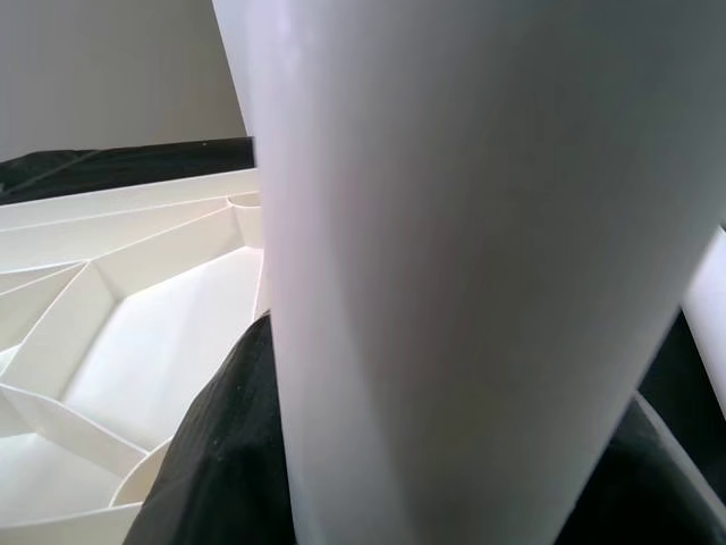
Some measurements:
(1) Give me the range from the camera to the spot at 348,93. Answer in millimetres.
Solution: Approximately 39 millimetres.
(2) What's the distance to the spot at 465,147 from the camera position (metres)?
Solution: Roughly 0.040 metres from the viewpoint.
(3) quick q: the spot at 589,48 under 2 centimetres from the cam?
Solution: No
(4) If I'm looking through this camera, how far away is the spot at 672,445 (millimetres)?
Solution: Depth: 64 millimetres.
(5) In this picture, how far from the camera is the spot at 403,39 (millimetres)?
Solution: 37 millimetres from the camera.
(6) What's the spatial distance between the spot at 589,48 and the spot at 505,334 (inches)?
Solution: The distance is about 1.1 inches.
